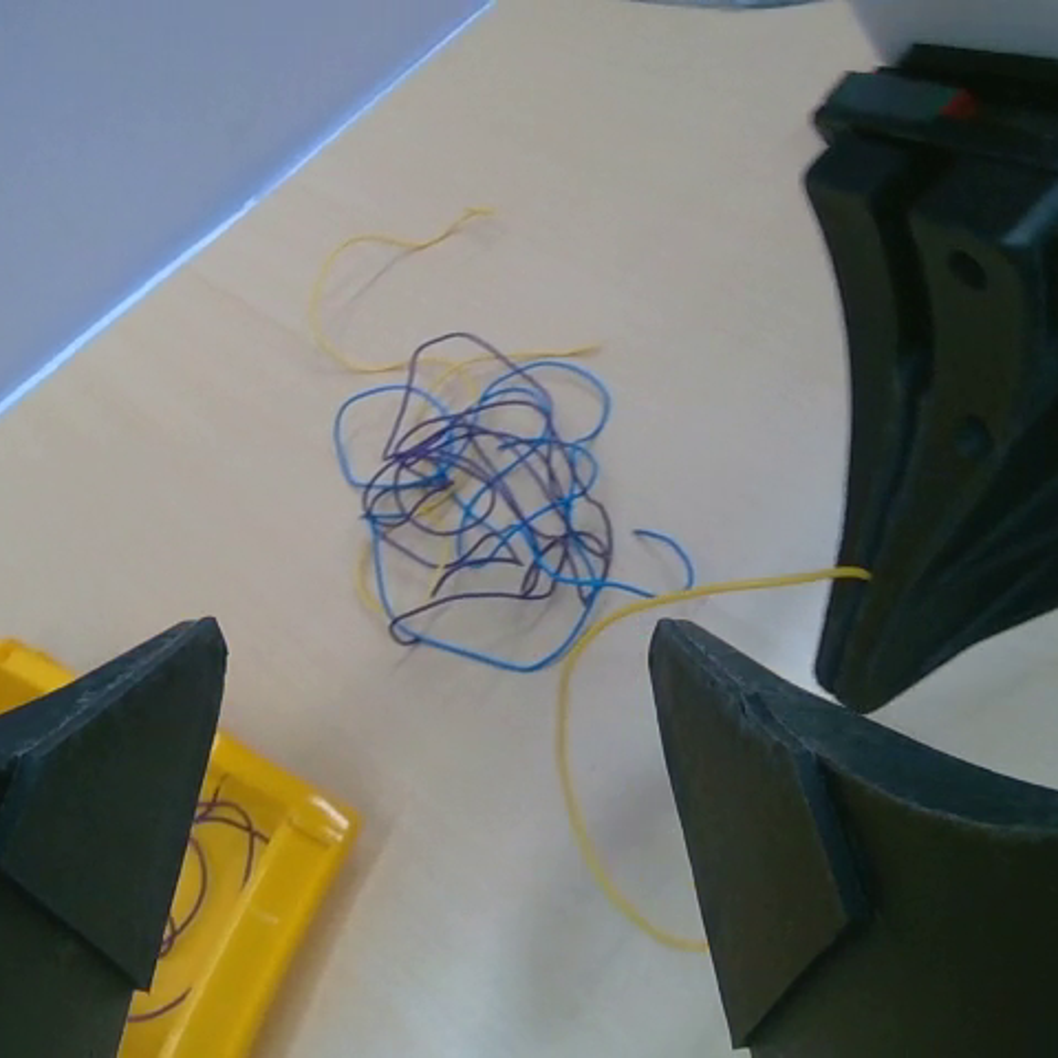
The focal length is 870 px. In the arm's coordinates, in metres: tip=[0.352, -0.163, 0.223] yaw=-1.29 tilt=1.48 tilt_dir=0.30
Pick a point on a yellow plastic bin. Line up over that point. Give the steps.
Yellow plastic bin: at (274, 843)
Spot straight below the gripper: (589, 885)
Gap right in the picture ≈ -0.106 m
Gap up in the picture ≈ 0.011 m
Picture right, in the arm's axes = (cos(yaw), sin(yaw)) = (cos(-1.29), sin(-1.29)) = (0.277, -0.961)
Picture up, in the arm's axes = (-sin(yaw), cos(yaw)) = (0.961, 0.277)
Move = gap right × picture right + gap up × picture up = -0.106 × (0.277, -0.961) + 0.011 × (0.961, 0.277) = (-0.019, 0.105) m
New position = tip + move = (0.352, -0.163) + (-0.019, 0.105) = (0.333, -0.058) m
Distance to move = √((-0.019)² + 0.105²) = 0.107 m
Lined up already (within 0.02 m)? 0.107 ≥ 0.02, so no
